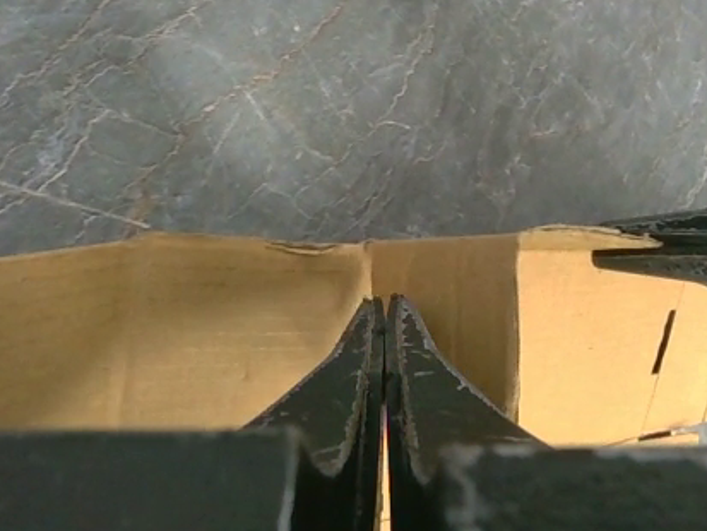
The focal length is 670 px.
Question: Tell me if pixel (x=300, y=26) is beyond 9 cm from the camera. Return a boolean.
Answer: true

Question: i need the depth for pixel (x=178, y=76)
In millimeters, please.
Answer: About 194 mm from the camera.

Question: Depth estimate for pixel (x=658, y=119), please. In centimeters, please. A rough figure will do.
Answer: Pixel (x=658, y=119) sits about 31 cm away.

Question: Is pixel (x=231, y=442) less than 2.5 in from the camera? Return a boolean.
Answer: true

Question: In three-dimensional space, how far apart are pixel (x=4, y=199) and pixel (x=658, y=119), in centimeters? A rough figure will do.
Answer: My estimate is 28 cm.

